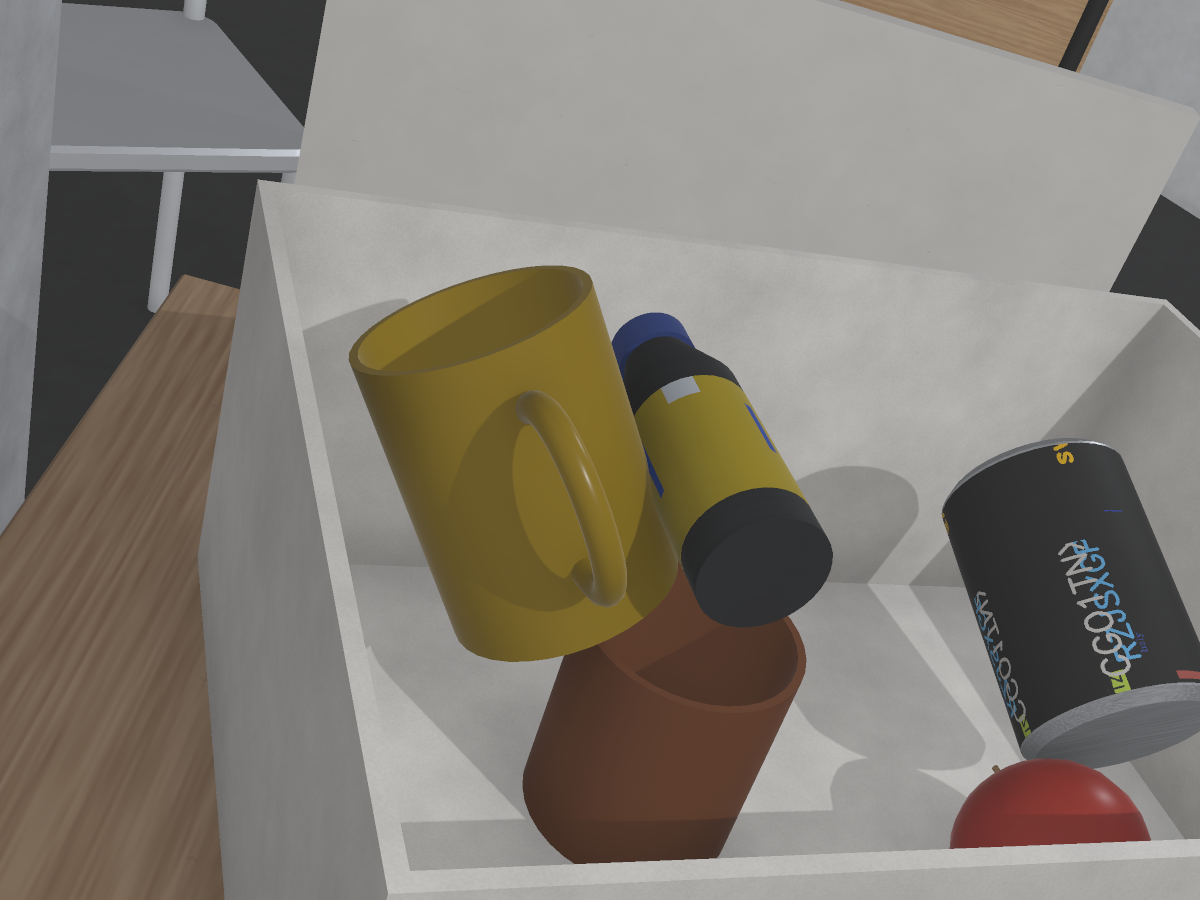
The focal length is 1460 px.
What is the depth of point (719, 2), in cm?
103.6
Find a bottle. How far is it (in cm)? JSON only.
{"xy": [719, 480], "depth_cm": 45.3}
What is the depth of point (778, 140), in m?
1.087
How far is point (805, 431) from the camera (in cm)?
63.6
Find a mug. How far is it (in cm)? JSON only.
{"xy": [655, 744], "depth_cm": 47.7}
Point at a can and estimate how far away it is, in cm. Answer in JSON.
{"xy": [1075, 604], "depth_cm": 52.8}
